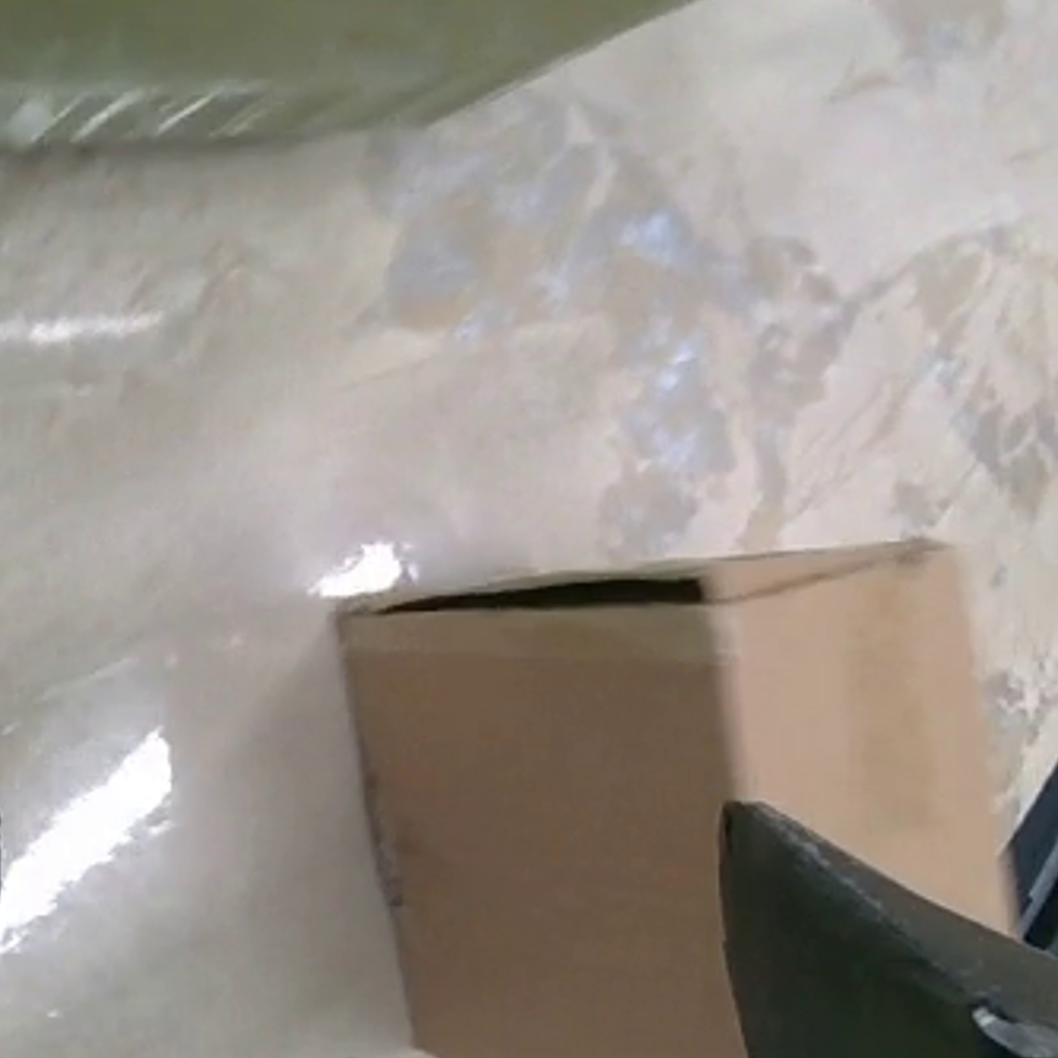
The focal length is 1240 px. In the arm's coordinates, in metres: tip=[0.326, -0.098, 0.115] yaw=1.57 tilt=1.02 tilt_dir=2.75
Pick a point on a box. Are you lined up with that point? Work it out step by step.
Box: at (565, 730)
Spot straight below the gripper: (75, 776)
Gap right in the image ≈ 0.064 m
Gap up in the image ≈ 0.010 m
Image right, in the arm's axes = (cos(yaw), sin(yaw)) = (cos(1.57), sin(1.57)) = (0.001, 1.000)
Image up, in the arm's axes = (-sin(yaw), cos(yaw)) = (-1.000, 0.001)
Move = gap right × image right + gap up × image up = 0.064 × (0.001, 1.000) + 0.010 × (-1.000, 0.001) = (-0.010, 0.064) m
Goal = tip + move = (0.326, -0.098) + (-0.010, 0.064) = (0.316, -0.034) m
Distance to move = √((-0.010)² + 0.064²) = 0.065 m
Lined up (within 0.02 m)? 0.065 ≥ 0.02, so no
